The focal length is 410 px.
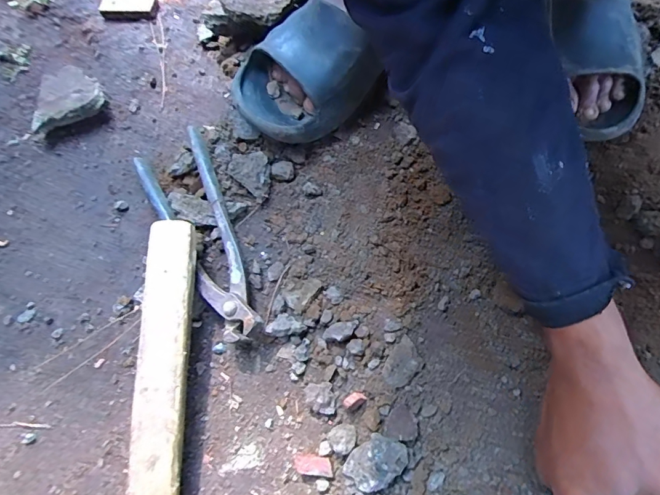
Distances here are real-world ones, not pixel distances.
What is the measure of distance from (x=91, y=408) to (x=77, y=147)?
0.266 m

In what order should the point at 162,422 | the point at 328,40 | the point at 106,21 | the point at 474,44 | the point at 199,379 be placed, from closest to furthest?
the point at 474,44, the point at 162,422, the point at 199,379, the point at 328,40, the point at 106,21

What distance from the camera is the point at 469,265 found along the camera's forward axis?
352 mm

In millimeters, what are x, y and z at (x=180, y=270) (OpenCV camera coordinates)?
(-117, 18, 340)

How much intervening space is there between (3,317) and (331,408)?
292mm

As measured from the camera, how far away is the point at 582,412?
22.4 centimetres

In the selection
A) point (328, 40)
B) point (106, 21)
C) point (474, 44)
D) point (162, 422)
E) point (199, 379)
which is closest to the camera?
point (474, 44)

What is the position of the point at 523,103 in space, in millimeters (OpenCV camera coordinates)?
(107, -79, 217)

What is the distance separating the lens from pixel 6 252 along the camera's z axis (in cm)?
40.8

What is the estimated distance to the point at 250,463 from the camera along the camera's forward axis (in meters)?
0.314

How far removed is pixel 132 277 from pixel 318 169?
0.197 meters

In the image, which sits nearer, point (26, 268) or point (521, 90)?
point (521, 90)

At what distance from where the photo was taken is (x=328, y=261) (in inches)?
14.69

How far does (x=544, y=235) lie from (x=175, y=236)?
0.278 metres

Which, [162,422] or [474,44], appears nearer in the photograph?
[474,44]

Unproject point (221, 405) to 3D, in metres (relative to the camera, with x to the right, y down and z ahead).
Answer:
(-0.084, 0.125, 0.335)

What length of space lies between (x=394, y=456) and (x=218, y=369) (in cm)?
15.6

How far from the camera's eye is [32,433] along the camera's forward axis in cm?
33.9

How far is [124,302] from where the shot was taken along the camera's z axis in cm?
37.4

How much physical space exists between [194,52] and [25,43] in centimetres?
20.0

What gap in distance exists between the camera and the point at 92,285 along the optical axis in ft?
1.272

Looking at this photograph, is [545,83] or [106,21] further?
[106,21]

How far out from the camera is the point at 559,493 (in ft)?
0.756
